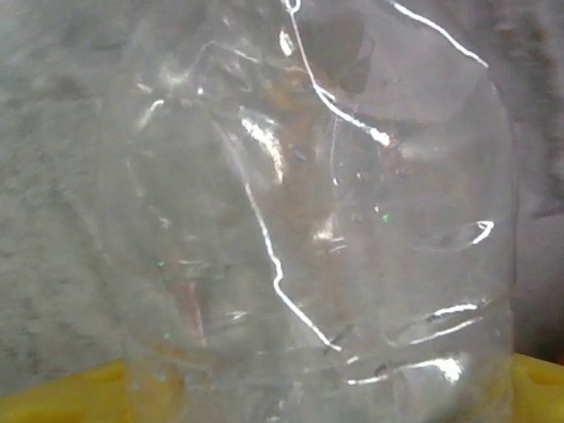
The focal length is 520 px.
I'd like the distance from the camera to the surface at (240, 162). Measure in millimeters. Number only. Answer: 100
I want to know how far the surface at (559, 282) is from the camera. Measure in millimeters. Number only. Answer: 157
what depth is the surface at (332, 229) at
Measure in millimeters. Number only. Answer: 102
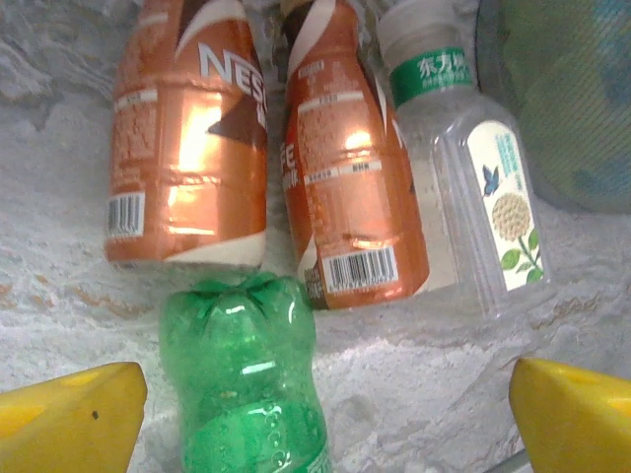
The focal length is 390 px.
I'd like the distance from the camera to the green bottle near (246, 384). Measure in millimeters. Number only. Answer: 142
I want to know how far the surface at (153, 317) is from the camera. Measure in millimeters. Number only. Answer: 179
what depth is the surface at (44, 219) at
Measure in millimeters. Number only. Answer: 162
